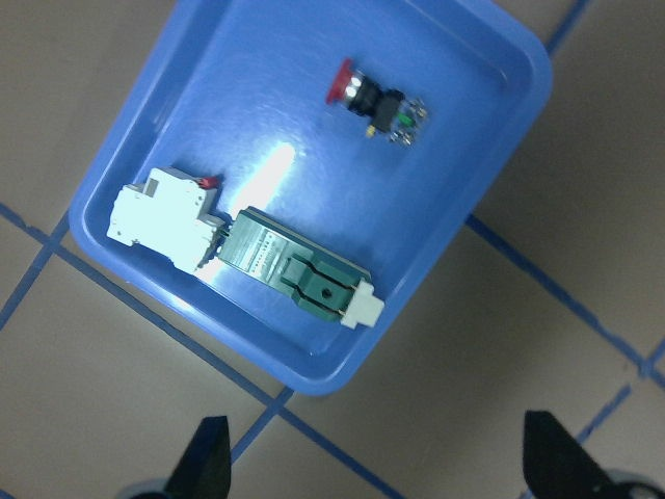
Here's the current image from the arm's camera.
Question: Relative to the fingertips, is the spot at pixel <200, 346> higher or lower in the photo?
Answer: higher

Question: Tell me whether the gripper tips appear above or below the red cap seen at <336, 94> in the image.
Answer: below

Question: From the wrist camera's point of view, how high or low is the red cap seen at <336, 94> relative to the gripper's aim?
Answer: up 6.0 inches

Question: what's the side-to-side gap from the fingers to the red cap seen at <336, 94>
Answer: left 0.5 inches

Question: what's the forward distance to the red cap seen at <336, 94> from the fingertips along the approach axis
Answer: 8.6 inches

